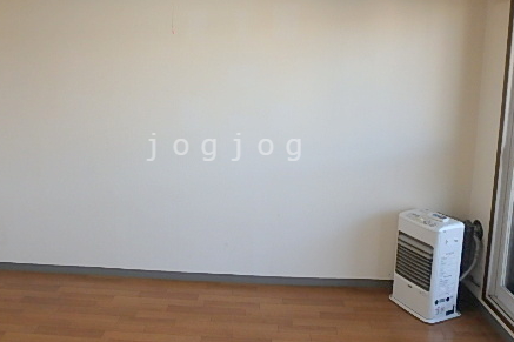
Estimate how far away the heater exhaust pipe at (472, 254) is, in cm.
283.7
